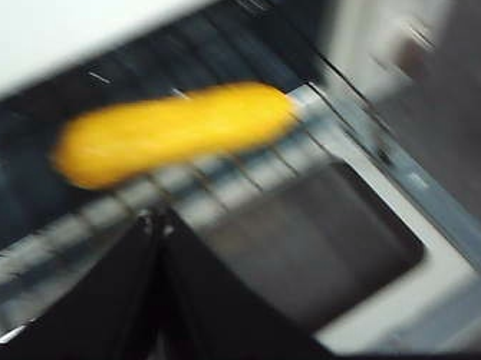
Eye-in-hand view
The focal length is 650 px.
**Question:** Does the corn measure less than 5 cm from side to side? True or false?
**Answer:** true

